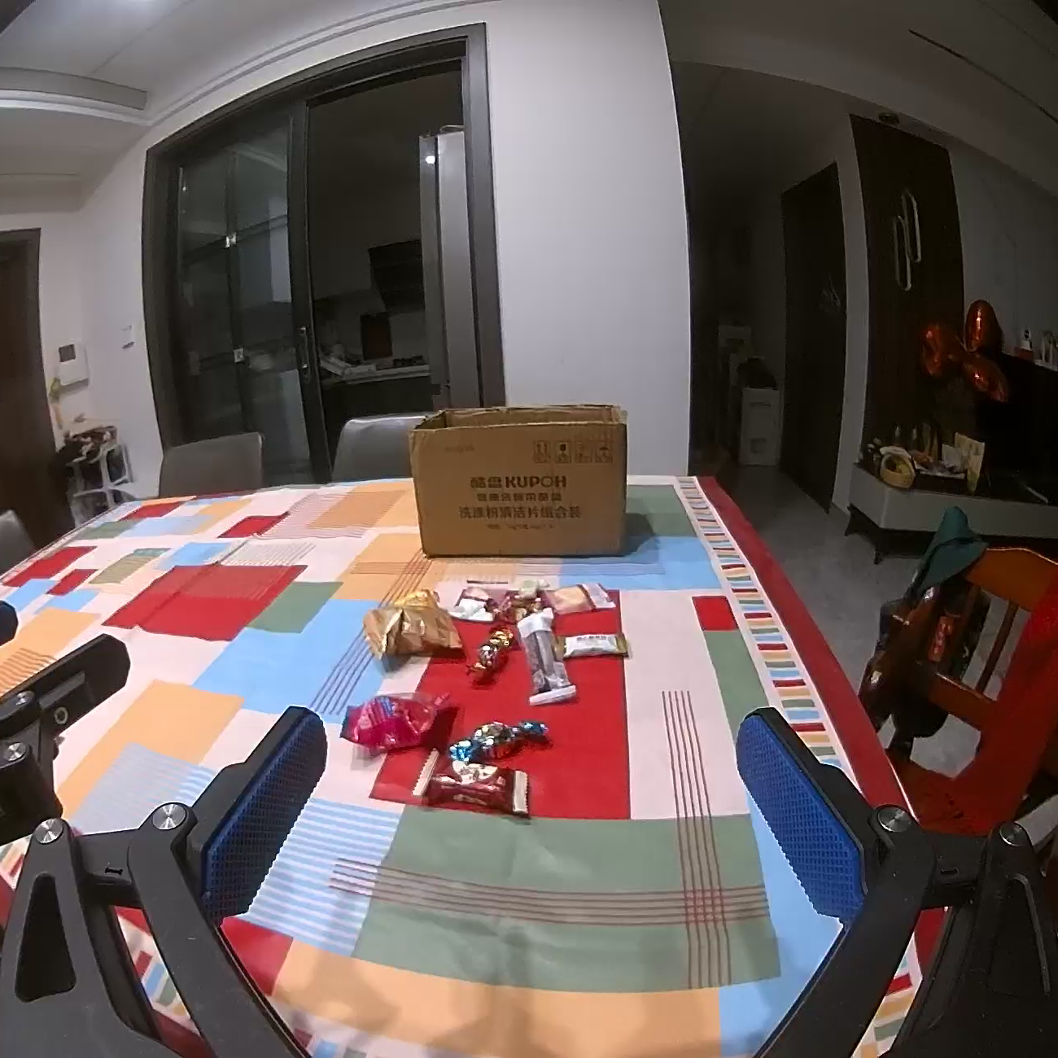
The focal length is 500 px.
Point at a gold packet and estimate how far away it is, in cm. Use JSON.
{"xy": [415, 625], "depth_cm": 39.7}
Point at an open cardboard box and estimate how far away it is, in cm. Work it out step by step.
Position in the image: (521, 489)
Edges: (413, 485), (627, 480)
Apparent span = sqrt((627 - 413)^2 + (485 - 480)^2) = 214 px
True span ≈ 23.2 cm
Depth = focal length * true span / apparent span = 500 * 23.2 / 214 = 54.2 cm
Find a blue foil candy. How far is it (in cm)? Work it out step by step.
Position in the image: (500, 739)
Edges: (448, 755), (545, 726)
Apparent span = sqrt((545 - 448)^2 + (755 - 726)^2) = 101 px
True span ≈ 6.5 cm
Depth = focal length * true span / apparent span = 500 * 6.5 / 101 = 32.2 cm
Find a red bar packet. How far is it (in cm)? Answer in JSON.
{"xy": [478, 788], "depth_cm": 26.2}
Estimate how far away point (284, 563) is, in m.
0.60
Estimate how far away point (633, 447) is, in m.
1.59
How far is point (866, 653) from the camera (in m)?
1.45
